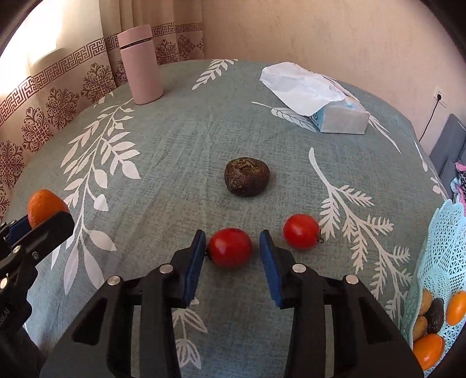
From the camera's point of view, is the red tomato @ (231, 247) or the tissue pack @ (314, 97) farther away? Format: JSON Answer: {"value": "tissue pack"}
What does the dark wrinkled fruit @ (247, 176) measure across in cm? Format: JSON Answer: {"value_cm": 4.0}
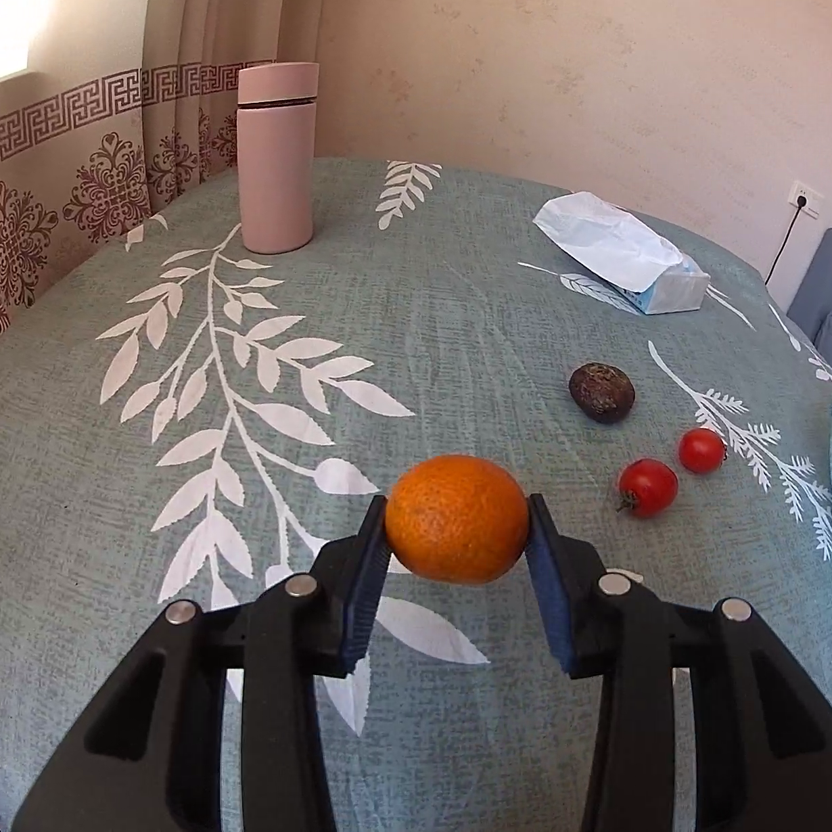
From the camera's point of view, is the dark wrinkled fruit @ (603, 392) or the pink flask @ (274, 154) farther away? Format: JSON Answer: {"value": "pink flask"}
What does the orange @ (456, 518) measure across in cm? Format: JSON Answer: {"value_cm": 3.8}
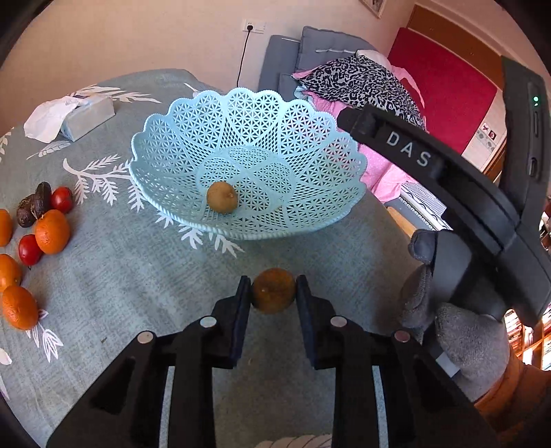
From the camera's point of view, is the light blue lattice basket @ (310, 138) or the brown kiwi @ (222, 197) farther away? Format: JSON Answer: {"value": "light blue lattice basket"}
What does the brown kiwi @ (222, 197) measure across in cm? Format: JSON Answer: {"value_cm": 2.7}
